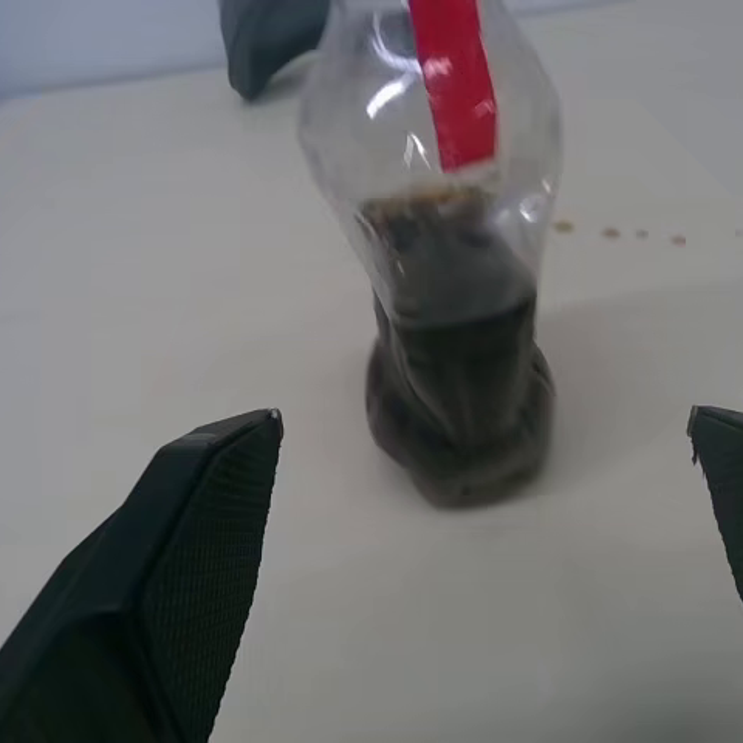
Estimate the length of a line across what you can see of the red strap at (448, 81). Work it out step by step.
Actual size ~ 1.2 cm
Endpoints: (426, 86), (490, 74)
Size in the image = sqrt((490 - 426)**2 + (86 - 74)**2) = 65 px
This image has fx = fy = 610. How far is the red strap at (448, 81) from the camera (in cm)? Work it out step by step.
Distance from the camera = focal length * actual size / size in the image = 610 * 1.2 / 65 = 11.3 cm
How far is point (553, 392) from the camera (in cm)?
20.4
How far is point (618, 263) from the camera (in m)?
0.263
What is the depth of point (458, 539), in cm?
17.1
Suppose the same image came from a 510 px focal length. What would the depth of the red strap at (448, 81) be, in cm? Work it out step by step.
Distance from the camera = focal length * actual size / size in the image = 510 * 1.2 / 65 = 9.4 cm
